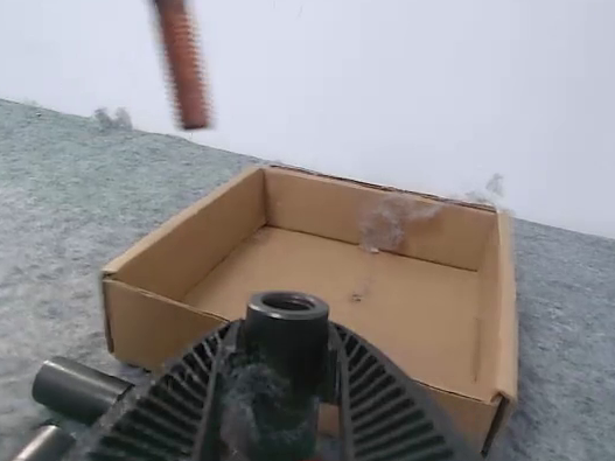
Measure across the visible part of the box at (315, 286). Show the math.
Physical span ≈ 17.2 cm
Endpoints: (138, 242), (516, 337)
Span in pixels = sqrt((516 - 138)^2 + (337 - 242)^2) = 390 px
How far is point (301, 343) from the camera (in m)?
0.12
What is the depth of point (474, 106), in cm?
43.1
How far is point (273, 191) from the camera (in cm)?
36.7
